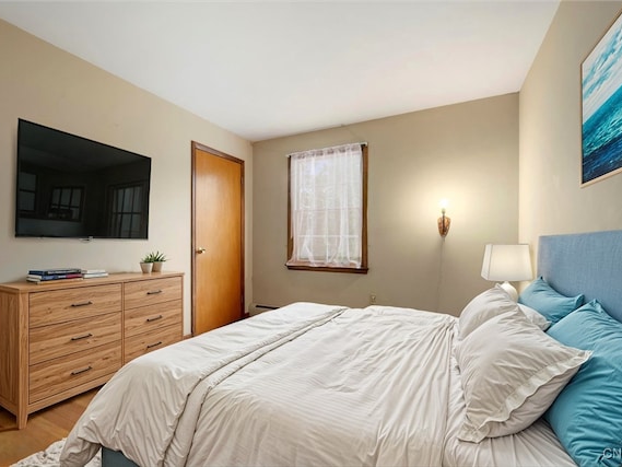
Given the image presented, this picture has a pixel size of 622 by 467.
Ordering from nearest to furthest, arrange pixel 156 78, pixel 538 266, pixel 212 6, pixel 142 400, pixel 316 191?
pixel 142 400
pixel 212 6
pixel 538 266
pixel 156 78
pixel 316 191

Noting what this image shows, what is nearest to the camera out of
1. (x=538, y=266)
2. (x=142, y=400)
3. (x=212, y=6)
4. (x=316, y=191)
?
(x=142, y=400)

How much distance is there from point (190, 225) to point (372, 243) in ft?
7.30

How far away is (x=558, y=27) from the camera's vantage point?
2104 mm

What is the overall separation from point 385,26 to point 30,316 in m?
3.08

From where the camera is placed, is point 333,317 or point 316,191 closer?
point 333,317

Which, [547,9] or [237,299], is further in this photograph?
[237,299]

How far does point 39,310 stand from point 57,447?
819 millimetres

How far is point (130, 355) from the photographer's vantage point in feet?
8.15

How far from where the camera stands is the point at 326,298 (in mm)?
4084

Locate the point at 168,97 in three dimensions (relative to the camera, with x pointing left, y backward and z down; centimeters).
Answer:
(155, -324, -147)

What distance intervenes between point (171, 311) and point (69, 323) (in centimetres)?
89

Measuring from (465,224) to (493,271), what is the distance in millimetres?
942

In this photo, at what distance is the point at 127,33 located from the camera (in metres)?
2.23

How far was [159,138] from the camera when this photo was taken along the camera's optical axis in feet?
10.6

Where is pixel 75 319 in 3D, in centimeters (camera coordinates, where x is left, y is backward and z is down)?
(167, -209, 61)

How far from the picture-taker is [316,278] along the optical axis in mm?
4156

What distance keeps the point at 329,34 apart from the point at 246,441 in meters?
2.55

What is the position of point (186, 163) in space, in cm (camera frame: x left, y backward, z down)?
(148, -355, -83)

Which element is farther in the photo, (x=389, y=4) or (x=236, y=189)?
(x=236, y=189)

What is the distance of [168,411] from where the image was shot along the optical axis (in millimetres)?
1136

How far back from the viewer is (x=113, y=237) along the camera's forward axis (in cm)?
272

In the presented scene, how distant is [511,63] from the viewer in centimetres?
273
